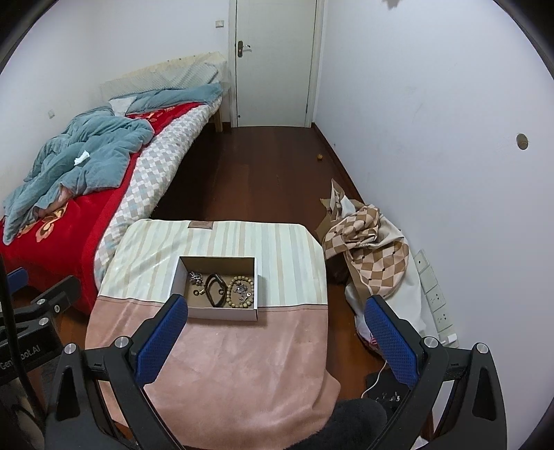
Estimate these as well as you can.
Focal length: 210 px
Could you work out the distance between pixel (x=114, y=324) and pixel (x=201, y=170)? (in cm) Answer: About 144.0 cm
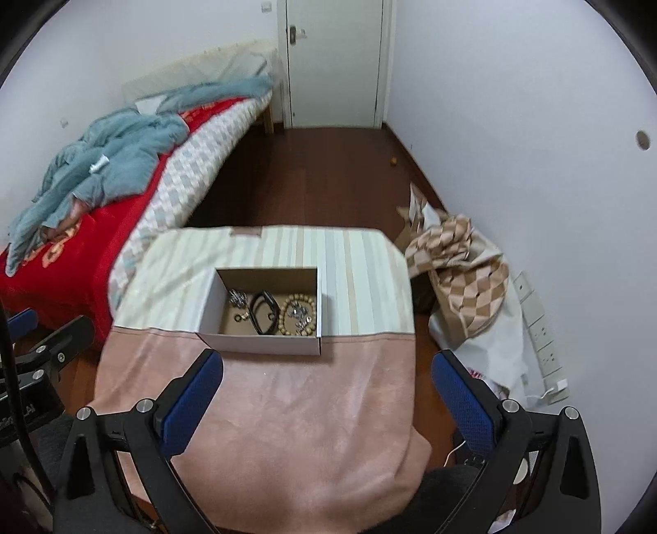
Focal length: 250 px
Could you work out the distance between pixel (x=183, y=235) and pixel (x=220, y=287)? (in cm) Answer: About 24.6 cm
